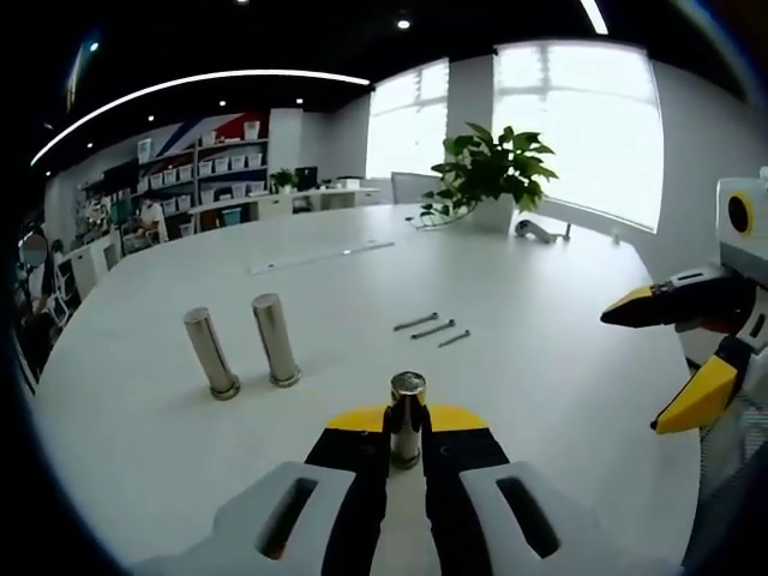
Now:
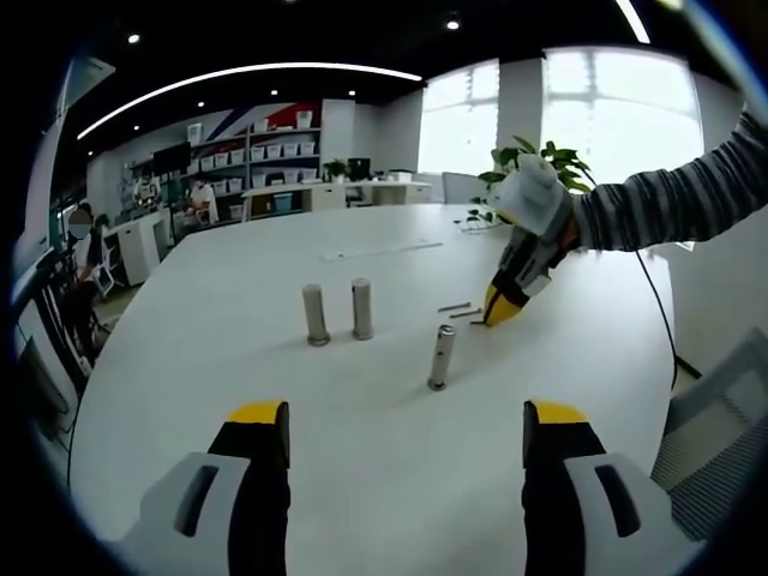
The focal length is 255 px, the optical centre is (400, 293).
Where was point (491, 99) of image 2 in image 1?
[440, 98]
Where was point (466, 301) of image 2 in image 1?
[430, 313]
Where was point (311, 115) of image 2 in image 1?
[258, 126]
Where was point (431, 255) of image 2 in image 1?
[380, 256]
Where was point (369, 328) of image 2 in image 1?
[291, 368]
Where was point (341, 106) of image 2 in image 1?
[289, 114]
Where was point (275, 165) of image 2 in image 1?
[223, 179]
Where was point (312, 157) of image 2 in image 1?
[260, 169]
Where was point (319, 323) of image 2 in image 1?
[219, 366]
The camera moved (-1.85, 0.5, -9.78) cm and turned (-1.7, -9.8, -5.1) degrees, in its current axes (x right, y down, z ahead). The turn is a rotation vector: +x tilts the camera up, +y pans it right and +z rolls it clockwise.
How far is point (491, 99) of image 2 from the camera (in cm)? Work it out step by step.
In image 1: (440, 98)
Lens distortion: too large to triangulate
Depth by eye ~ 254.9 cm
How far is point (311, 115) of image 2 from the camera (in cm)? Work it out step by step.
In image 1: (258, 126)
Lens distortion: too large to triangulate
Depth by eye ~ 413.8 cm
